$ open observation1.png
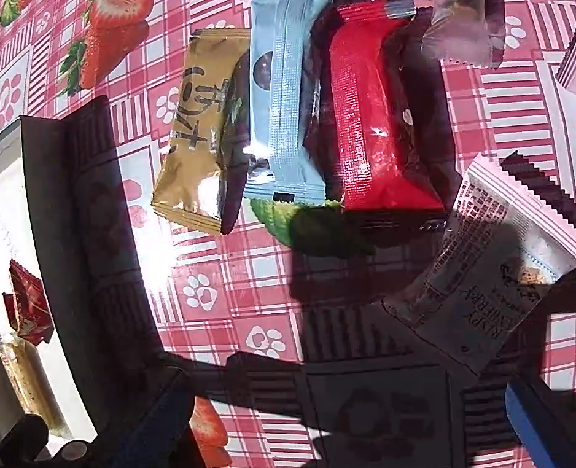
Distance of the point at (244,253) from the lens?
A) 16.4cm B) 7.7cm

A)

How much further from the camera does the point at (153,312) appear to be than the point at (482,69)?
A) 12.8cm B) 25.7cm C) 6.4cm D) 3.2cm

C)

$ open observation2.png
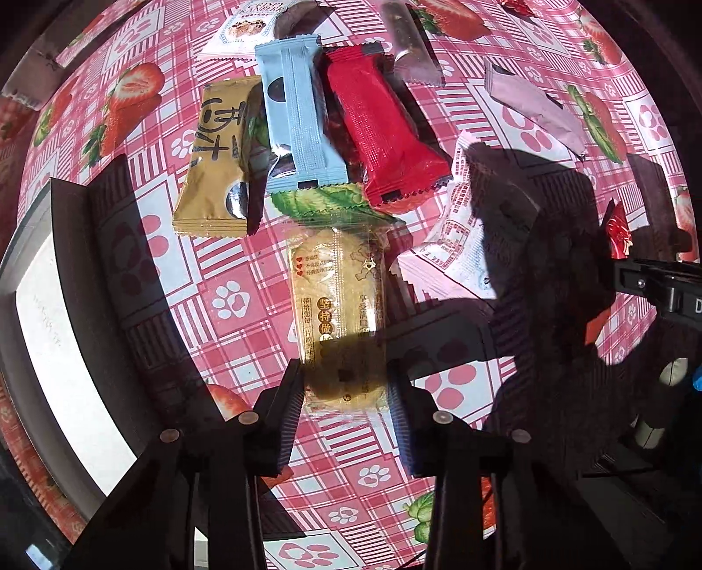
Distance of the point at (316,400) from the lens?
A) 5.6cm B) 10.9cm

B)

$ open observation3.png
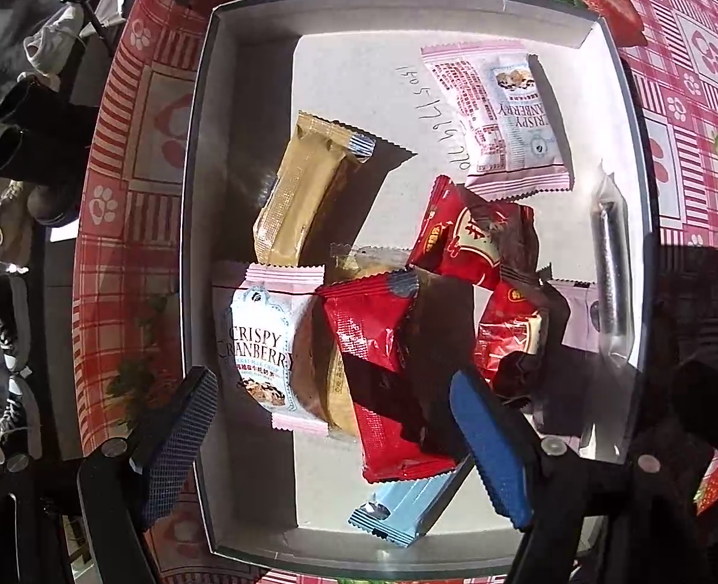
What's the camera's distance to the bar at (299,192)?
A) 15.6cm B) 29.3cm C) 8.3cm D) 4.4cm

A)

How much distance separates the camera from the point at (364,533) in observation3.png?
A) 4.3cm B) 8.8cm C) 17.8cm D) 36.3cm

C)

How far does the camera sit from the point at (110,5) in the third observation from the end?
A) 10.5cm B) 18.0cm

B)

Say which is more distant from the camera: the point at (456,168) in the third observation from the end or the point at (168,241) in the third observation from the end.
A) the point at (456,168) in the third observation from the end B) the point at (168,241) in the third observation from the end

B)

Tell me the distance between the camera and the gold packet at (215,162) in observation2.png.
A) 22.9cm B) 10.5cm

B)

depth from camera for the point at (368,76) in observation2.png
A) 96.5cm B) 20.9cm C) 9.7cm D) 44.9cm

C)

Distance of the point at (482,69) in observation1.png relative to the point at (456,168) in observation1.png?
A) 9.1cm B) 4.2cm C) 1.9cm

B)

